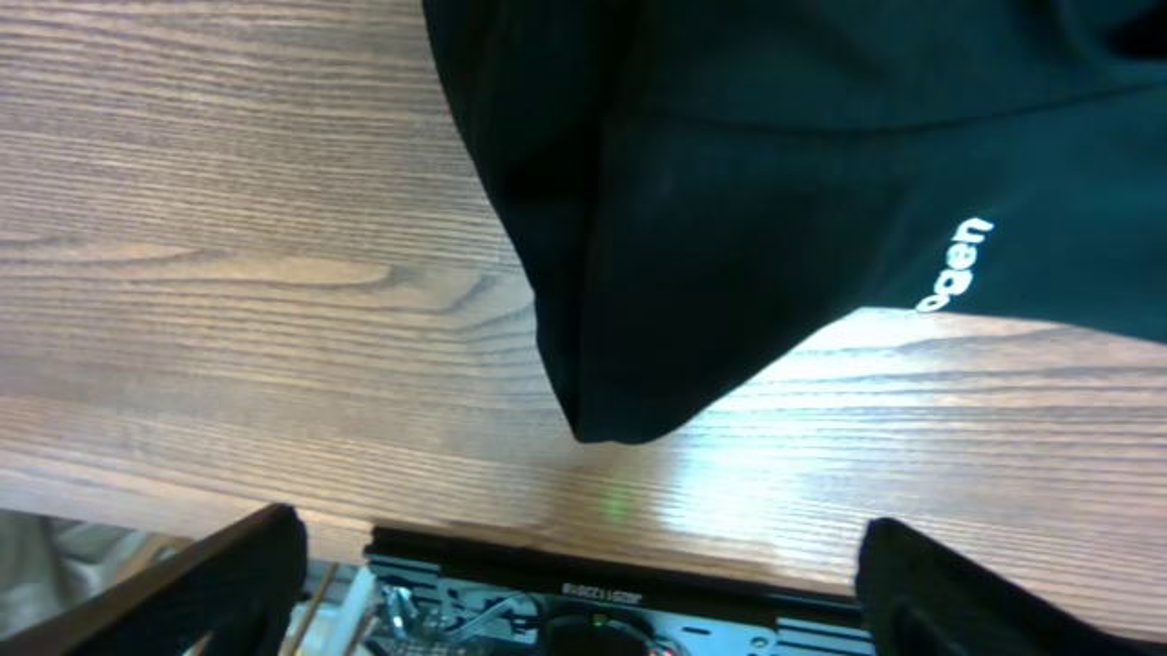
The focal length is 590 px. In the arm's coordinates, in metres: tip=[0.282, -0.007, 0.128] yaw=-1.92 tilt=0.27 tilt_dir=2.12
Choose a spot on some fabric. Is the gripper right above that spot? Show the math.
Fabric: pixel (768, 164)
Going straight down, the gripper lands at: (650, 198)
Error right in the picture ≈ 0.034 m
Error up in the picture ≈ 0.014 m
Picture right, in the arm's axes = (cos(yaw), sin(yaw)) = (cos(-1.92), sin(-1.92)) = (-0.342, -0.940)
Picture up, in the arm's axes = (-sin(yaw), cos(yaw)) = (0.940, -0.342)
Move = error right × picture right + error up × picture up = 0.034 × (-0.342, -0.940) + 0.014 × (0.940, -0.342) = (0.002, -0.037) m
New position = tip + move = (0.282, -0.007) + (0.002, -0.037) = (0.284, -0.044) m
Length of the move = √(0.002² + (-0.037)²) = 0.037 m
Lined up (within 0.02 m)? 0.037 ≥ 0.02, so no
